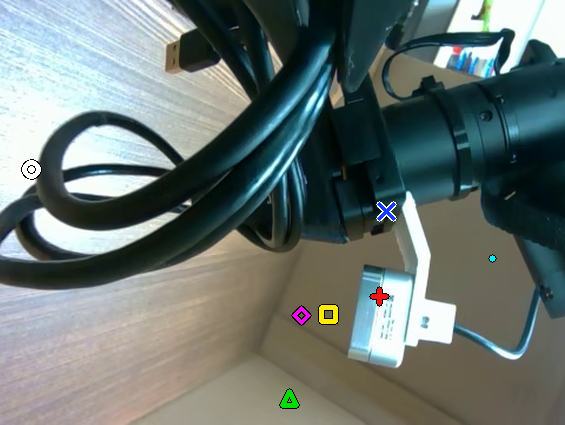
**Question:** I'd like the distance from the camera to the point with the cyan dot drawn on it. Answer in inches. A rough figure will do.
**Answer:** 30 inches

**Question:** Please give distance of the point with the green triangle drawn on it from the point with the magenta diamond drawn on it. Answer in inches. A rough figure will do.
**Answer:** 7 inches

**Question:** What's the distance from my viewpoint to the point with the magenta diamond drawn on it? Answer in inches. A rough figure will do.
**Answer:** 36 inches

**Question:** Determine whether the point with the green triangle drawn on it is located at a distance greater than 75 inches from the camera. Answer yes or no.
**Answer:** no

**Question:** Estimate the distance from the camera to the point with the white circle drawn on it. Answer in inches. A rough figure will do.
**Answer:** 13 inches

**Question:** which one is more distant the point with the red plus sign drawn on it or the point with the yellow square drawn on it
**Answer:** the point with the yellow square drawn on it

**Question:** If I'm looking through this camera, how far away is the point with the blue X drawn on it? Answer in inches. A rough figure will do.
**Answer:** 7 inches

